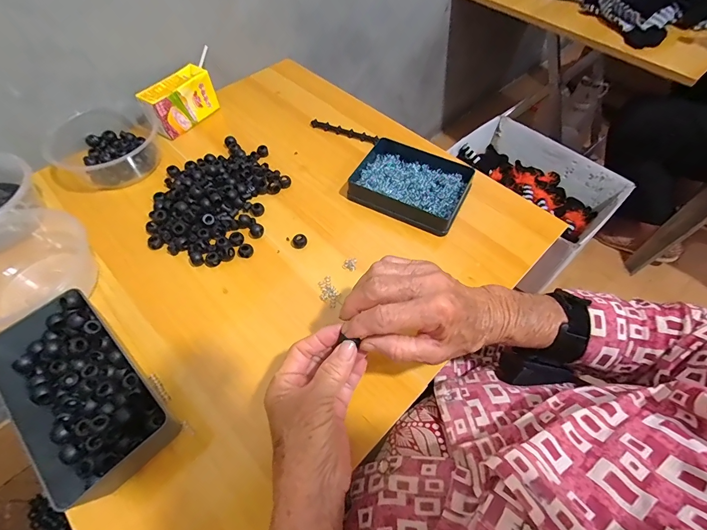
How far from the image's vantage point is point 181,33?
0.548 meters

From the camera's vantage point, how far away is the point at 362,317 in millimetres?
276

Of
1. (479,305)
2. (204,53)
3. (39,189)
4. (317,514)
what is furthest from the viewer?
(204,53)

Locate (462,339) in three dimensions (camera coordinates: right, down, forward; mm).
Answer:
(88, 60, 277)

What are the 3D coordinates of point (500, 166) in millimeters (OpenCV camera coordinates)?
(391, -262, 924)

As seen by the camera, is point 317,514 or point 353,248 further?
point 353,248

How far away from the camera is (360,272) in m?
0.416

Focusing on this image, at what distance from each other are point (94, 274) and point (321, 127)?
0.381 metres

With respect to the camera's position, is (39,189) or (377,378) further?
(39,189)

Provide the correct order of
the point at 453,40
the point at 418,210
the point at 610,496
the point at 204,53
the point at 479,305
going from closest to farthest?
the point at 610,496 < the point at 479,305 < the point at 418,210 < the point at 204,53 < the point at 453,40

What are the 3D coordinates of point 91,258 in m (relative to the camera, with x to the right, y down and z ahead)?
(-0.319, -0.008, 0.429)

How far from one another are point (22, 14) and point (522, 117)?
53.69 inches

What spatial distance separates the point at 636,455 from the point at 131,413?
1.227 feet

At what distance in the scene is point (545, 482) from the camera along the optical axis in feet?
0.662

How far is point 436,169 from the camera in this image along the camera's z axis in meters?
0.497

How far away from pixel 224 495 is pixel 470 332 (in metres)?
0.251

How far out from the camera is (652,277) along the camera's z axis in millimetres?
1019

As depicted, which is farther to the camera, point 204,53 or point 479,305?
point 204,53

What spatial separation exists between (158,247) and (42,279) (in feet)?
0.414

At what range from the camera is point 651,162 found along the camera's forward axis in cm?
81.6

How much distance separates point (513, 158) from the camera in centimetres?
99.9

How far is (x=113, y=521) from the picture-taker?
28.1 cm

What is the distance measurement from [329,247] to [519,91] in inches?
58.58
